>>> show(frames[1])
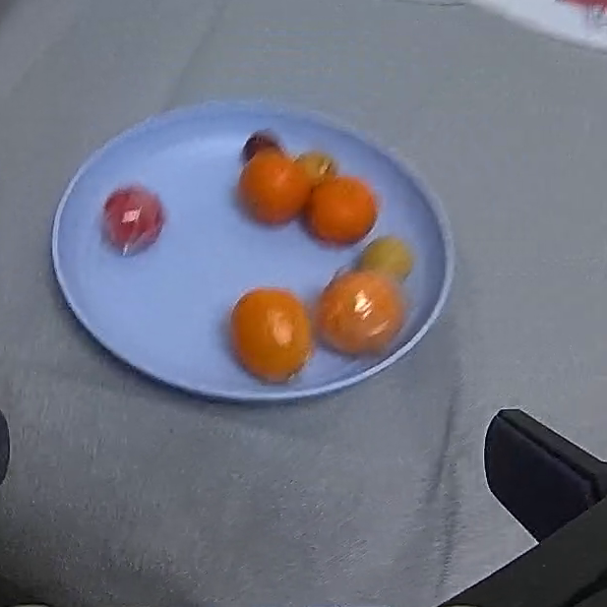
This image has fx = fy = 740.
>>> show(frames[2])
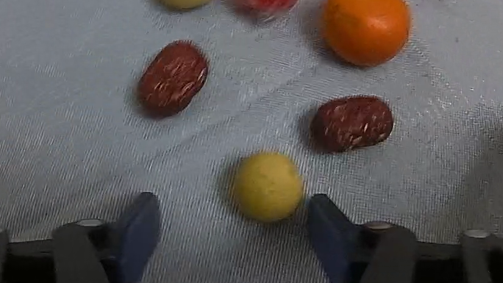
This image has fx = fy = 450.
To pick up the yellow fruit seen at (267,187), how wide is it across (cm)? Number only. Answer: 2.6
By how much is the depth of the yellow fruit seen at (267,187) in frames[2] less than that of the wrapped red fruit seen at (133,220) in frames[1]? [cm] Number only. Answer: 21.6
